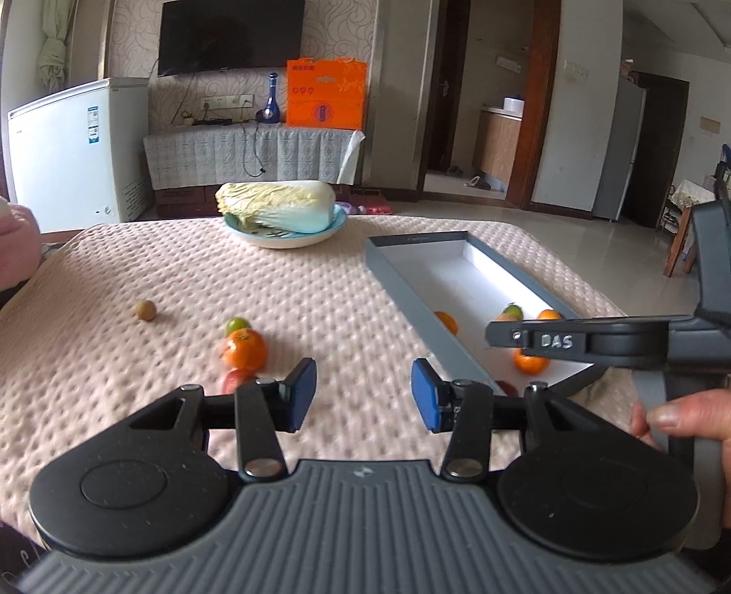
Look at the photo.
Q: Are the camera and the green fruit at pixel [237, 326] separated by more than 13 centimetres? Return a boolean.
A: true
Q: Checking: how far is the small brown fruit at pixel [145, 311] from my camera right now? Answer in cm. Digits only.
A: 31.9
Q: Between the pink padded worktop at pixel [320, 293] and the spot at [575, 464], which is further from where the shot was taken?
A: pink padded worktop at pixel [320, 293]
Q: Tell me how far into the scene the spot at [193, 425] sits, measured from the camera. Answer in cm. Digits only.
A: 7.4
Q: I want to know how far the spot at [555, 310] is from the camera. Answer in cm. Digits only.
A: 35.6
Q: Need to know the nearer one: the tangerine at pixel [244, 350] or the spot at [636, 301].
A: tangerine at pixel [244, 350]
